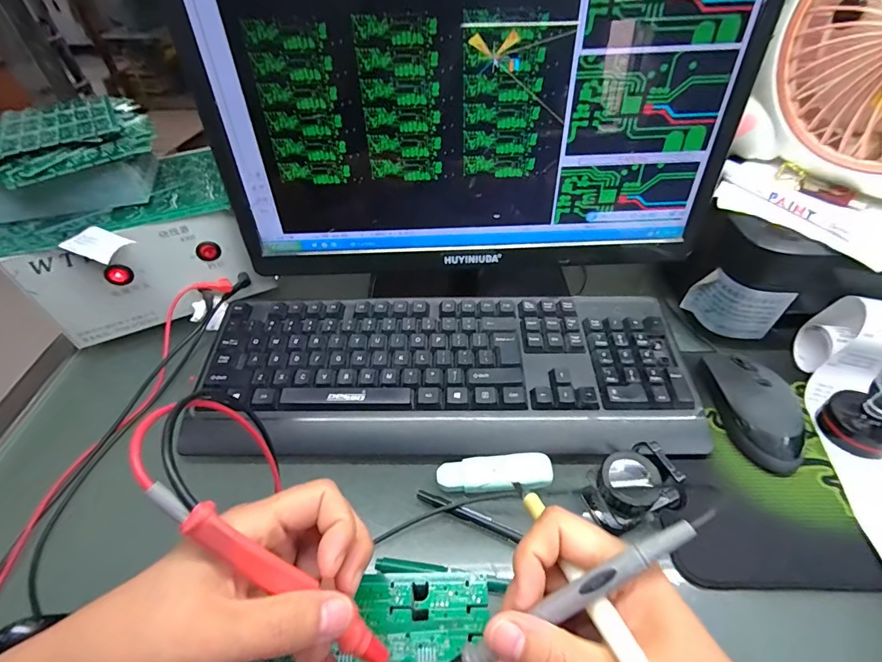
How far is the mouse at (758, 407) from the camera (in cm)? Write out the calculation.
Edge pixels: (733, 354), (788, 475)
Real size ~ 11.2 cm
Size in the image = sqrt((788 - 733)**2 + (475 - 354)**2) = 133 px
Focal length ~ 420 px
Distance from the camera = focal length * real size / size in the image = 420 * 11.2 / 133 = 35.4 cm
